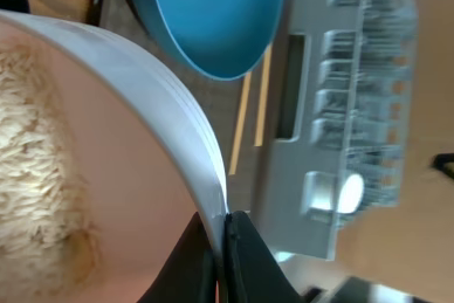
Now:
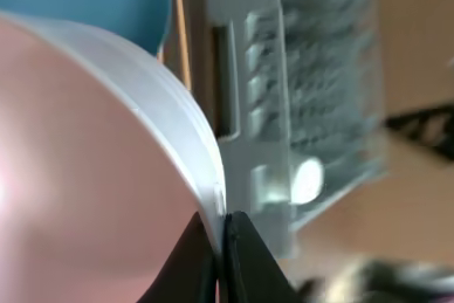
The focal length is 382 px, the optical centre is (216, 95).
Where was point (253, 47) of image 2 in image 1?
[326, 62]
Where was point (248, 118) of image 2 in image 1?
[311, 126]
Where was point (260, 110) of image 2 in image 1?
[321, 120]
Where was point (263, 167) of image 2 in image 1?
[315, 174]
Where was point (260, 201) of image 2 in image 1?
[306, 205]
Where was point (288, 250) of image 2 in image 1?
[329, 253]
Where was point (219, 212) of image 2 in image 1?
on the gripper
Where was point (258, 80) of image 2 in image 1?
[324, 92]
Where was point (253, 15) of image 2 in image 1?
[332, 33]
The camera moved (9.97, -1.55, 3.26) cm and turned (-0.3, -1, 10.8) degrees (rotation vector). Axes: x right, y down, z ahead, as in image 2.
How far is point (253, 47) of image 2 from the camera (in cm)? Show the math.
In image 1: (326, 62)
Lens distortion: small
Without the rotation = (326, 62) rotated by (0.3, 1, -10.8) degrees = (325, 39)
Parallax in x = 325 - 253 = 72 px
Pixels from centre = 325 - 216 = 109 px
Depth = (focal length · move right - pixels from centre · move ahead) / parallax = (382 · 9.97 - 109 · 3.26) / 72 = (3808.54 - 355.34) / 72 = 3453.2 / 72 = 48.0 cm
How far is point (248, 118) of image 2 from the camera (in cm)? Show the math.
In image 1: (311, 126)
Lens distortion: small
Without the rotation = (311, 126) rotated by (0.3, 1, -10.8) degrees = (322, 105)
Parallax in x = 322 - 248 = 74 px
Pixels from centre = 322 - 216 = 106 px
Depth = (focal length · move right - pixels from centre · move ahead) / parallax = (382 · 9.97 - 106 · 3.26) / 74 = (3808.54 - 345.56) / 74 = 3462.98 / 74 = 46.8 cm
